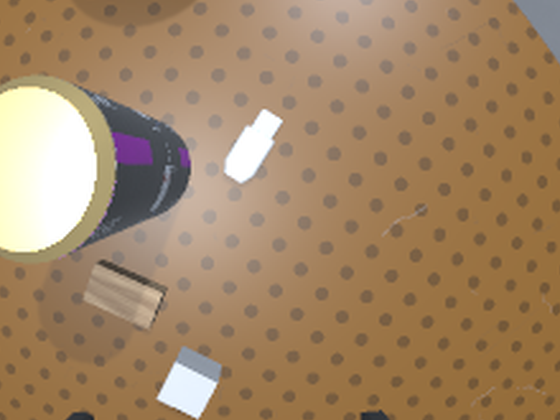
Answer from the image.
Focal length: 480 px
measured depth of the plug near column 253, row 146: 9.6 in
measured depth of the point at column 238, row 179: 9.7 in
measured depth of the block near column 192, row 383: 9.3 in
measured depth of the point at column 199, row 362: 9.8 in
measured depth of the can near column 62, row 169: 4.6 in
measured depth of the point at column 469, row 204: 10.1 in
